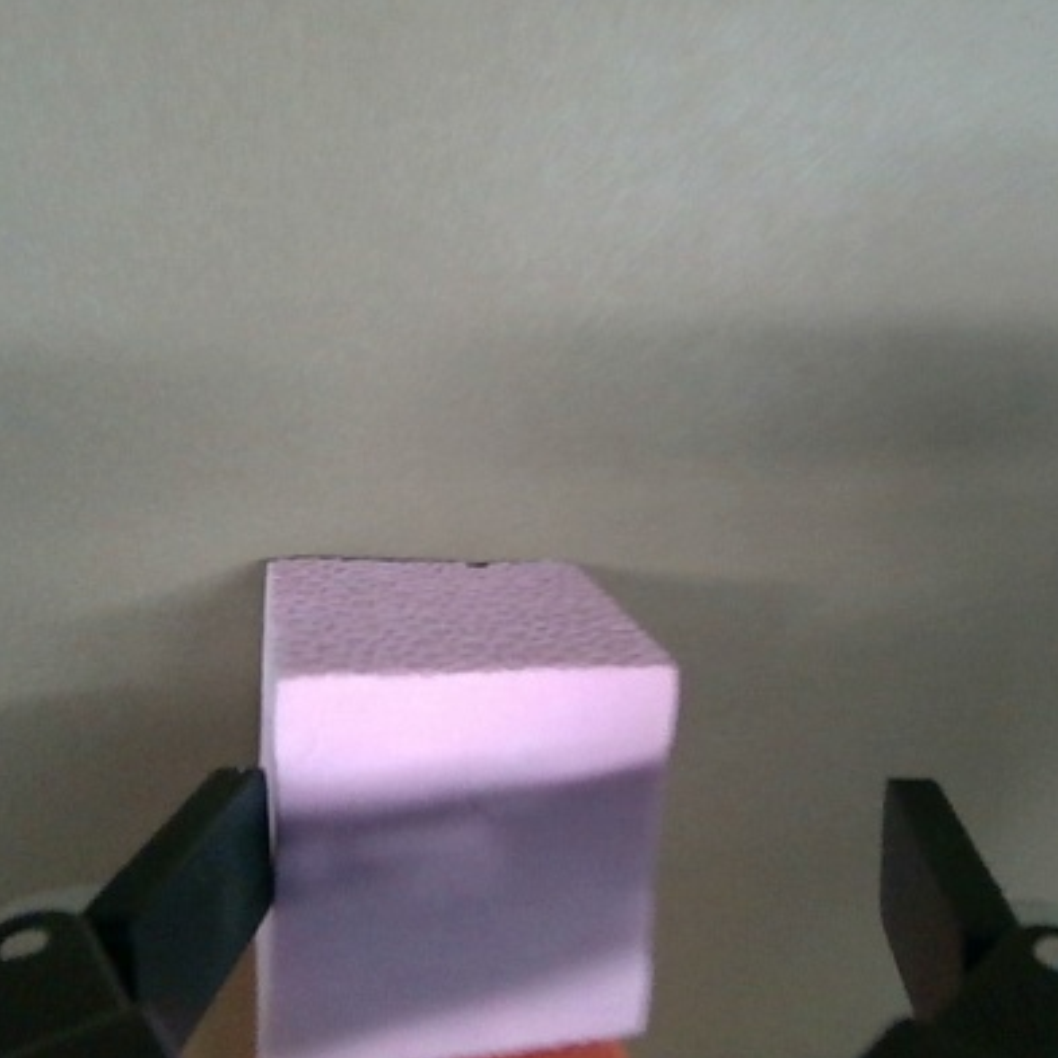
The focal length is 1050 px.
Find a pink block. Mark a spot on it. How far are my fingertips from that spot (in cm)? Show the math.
Where the fingertips would meet: pixel (578, 831), depth ≈ 16.4 cm
Pink block: pixel (469, 720), depth ≈ 14.8 cm
Forward = object depth − fingertip depth = 14.8 − 16.4 = -1.6 cm
Right of the fingertips ≈ -1.4 cm
Down from the fingertips ≈ -2.2 cm
Distance = √(forward² + right² + down²) = √((-1.6)² + (-1.4)² + (-2.2)²) = 3.1 cm
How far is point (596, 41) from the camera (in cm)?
19.9
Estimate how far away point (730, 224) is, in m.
0.212
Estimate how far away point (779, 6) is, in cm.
20.8
